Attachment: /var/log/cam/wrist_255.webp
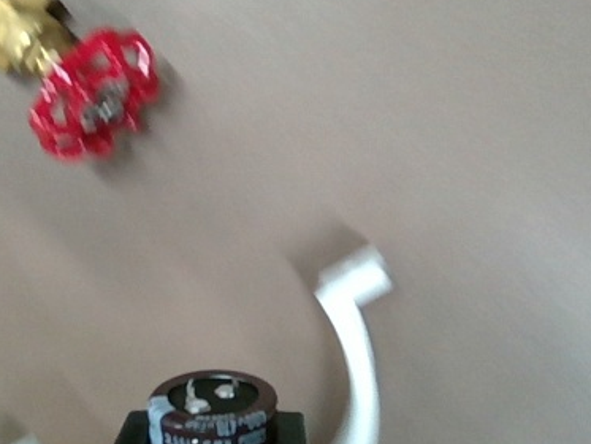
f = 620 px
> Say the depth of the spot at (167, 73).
9.2 inches
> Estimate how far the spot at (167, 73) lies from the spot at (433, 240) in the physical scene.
4.8 inches
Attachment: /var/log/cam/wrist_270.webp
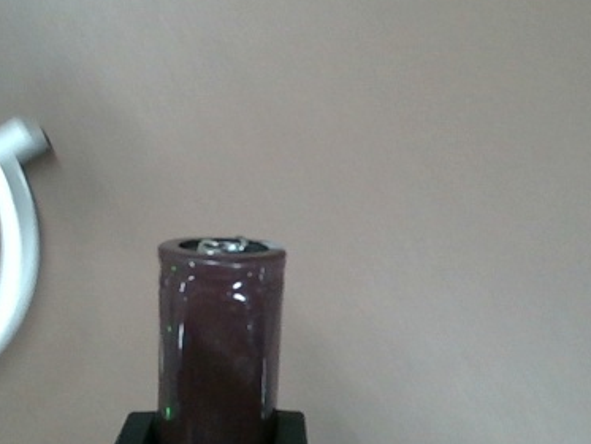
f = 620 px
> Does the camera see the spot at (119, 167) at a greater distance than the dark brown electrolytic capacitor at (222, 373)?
yes
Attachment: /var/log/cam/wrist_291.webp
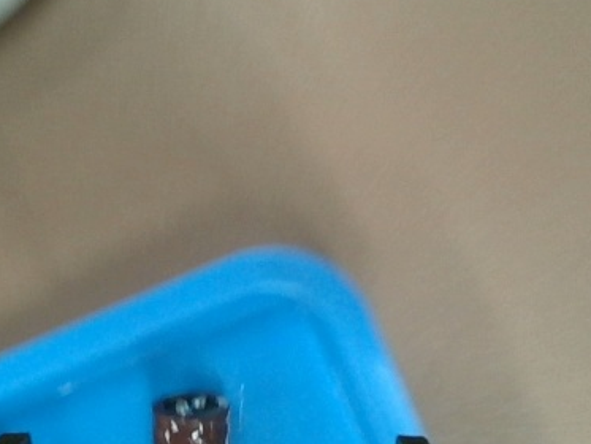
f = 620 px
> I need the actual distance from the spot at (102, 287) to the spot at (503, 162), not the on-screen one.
6.3 inches
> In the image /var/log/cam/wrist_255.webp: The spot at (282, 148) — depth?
9.4 inches
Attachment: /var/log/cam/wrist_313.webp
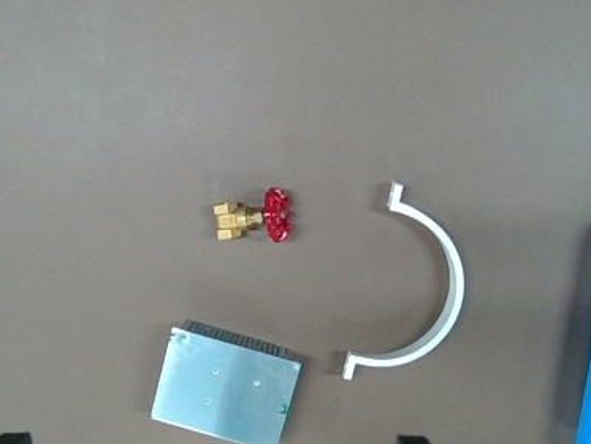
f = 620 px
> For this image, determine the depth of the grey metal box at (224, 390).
23.4 inches
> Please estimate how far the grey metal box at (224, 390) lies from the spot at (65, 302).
7.5 inches
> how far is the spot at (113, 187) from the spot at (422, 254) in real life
12.4 inches
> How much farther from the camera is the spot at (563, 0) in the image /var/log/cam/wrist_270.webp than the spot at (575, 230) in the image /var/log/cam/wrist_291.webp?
3.4 inches
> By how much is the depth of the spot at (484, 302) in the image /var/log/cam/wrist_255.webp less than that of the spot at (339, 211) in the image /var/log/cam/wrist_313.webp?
14.3 inches
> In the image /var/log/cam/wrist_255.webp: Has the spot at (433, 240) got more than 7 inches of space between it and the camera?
yes
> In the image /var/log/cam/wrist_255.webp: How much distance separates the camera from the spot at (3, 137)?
9.5 inches
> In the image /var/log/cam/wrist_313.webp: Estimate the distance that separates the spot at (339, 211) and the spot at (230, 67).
7.0 inches
